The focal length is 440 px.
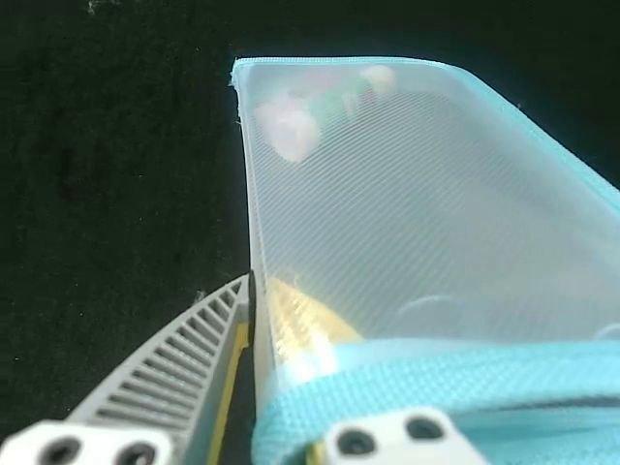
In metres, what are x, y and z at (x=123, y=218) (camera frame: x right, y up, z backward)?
(-0.095, 0.004, -0.238)

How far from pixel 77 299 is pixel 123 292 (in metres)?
0.023

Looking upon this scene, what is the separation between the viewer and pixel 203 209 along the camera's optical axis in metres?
0.241

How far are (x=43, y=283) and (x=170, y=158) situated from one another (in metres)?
0.093

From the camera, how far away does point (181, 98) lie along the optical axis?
0.824 ft

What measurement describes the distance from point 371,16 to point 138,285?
0.205 meters

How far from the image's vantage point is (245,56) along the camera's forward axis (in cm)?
25.7

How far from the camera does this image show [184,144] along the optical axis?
0.247 m

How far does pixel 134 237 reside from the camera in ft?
0.776

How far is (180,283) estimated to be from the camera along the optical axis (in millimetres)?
233

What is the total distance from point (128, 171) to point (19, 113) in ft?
0.229

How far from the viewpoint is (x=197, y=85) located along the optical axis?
253mm

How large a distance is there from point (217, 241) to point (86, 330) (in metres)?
0.080

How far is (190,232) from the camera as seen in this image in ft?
0.781

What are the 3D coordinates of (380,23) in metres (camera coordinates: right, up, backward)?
(0.049, 0.121, -0.265)

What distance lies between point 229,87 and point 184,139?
40 millimetres

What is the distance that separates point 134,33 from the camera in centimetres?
25.6

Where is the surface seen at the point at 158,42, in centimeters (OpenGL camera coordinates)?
(-8.1, 10.6, -25.6)
